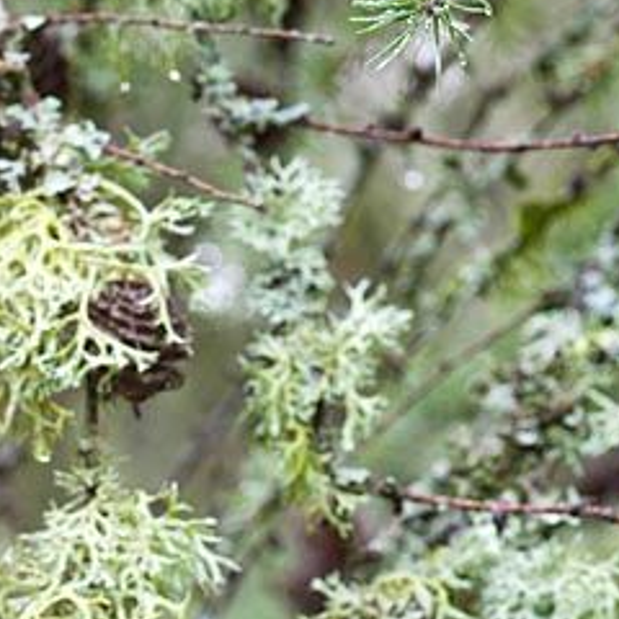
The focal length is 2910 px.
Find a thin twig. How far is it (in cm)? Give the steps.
Position in the image: (189, 27)
Edges: (45, 14), (334, 37)
Span in pixels = sqrt((334 - 45)^2 + (37 - 14)^2) = 290 px
Real span ≈ 6.6 cm
Depth = focal length * real span / span in pixels = 2910 * 6.6 / 290 = 66.2 cm
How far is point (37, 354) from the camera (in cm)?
63.2
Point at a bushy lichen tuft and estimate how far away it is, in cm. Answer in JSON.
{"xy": [52, 295], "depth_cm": 62.6}
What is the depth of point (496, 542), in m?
0.675
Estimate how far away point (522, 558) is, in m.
0.675
